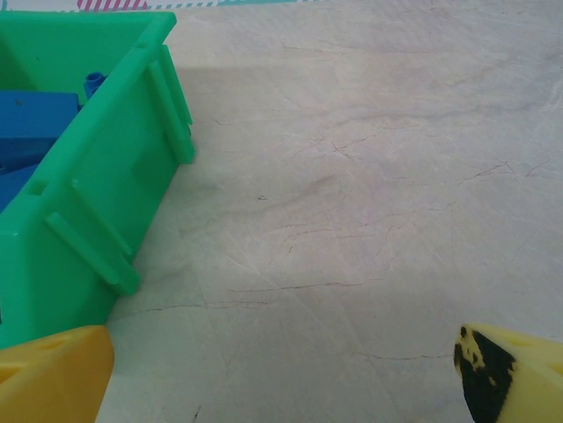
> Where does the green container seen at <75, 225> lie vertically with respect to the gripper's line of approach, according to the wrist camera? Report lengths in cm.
Move 1.6 cm up.
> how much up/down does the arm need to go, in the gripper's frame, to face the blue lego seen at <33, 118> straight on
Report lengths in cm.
Looks like 3.8 cm up.
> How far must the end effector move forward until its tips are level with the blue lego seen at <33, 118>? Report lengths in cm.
About 11.0 cm along the axis.
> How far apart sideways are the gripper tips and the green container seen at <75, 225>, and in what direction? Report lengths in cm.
Best guess: 7.2 cm left.
